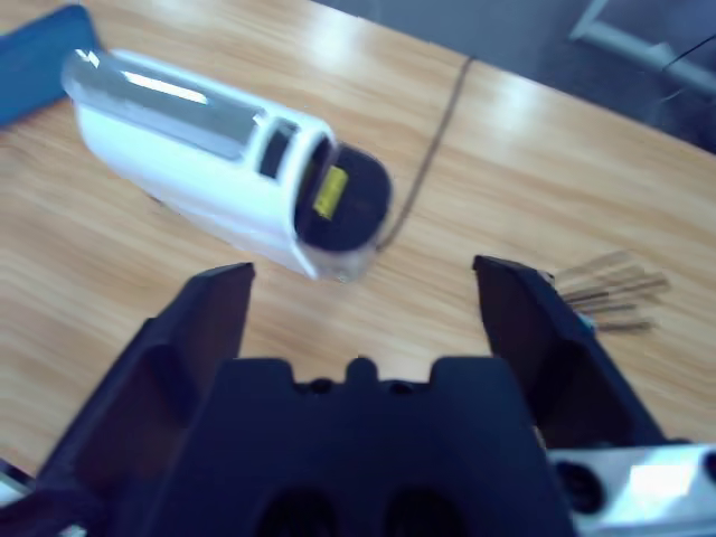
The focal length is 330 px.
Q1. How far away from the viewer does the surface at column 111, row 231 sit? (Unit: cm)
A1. The camera sees the surface at column 111, row 231 at a depth of 46.5 cm.

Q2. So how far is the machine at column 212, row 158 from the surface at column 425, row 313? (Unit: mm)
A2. The machine at column 212, row 158 and the surface at column 425, row 313 sit about 314 mm from each other.

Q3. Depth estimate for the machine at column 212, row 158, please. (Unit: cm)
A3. The machine at column 212, row 158 appears at a camera distance of 25.6 cm.

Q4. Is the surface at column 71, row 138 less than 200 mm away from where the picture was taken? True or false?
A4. False.

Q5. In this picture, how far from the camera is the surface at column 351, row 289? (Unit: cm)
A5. The estimated depth of the surface at column 351, row 289 from the camera is 45.8 cm.

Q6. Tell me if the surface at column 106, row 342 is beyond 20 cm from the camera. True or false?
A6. True.

